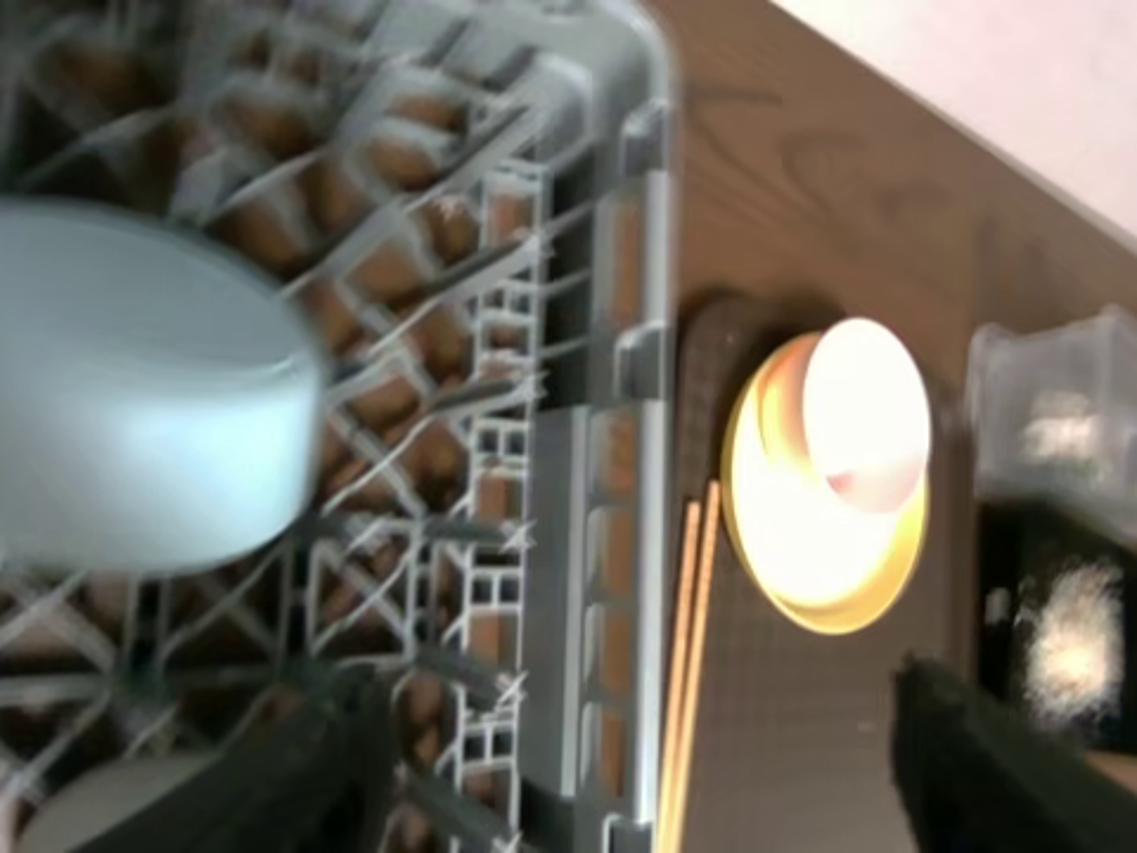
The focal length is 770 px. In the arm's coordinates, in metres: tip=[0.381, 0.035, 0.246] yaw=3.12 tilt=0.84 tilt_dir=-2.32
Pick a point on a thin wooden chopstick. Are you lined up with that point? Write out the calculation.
Thin wooden chopstick: pixel (690, 517)
Spot straight below the gripper: (250, 586)
Gap right in the picture ≈ 0.225 m
Gap up in the picture ≈ 0.030 m
Picture right, in the arm's axes = (cos(yaw), sin(yaw)) = (cos(3.12), sin(3.12)) = (-1.000, 0.022)
Picture up, in the arm's axes = (-sin(yaw), cos(yaw)) = (-0.022, -1.000)
Move = gap right · picture right + gap up · picture up = 0.225 · (-1.000, 0.022) + 0.030 · (-0.022, -1.000) = (-0.226, -0.025) m
New position = tip + move = (0.381, 0.035) + (-0.226, -0.025) = (0.155, 0.010) m
Length of the move = √((-0.226)² + (-0.025)²) = 0.227 m
Lined up (within 0.02 m)? 0.227 ≥ 0.02, so no
